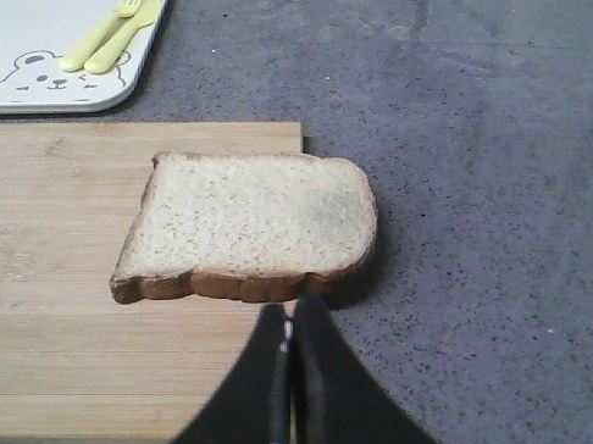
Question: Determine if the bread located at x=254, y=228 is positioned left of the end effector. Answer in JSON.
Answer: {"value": true}

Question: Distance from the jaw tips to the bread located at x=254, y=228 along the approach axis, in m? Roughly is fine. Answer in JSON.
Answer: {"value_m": 0.20}

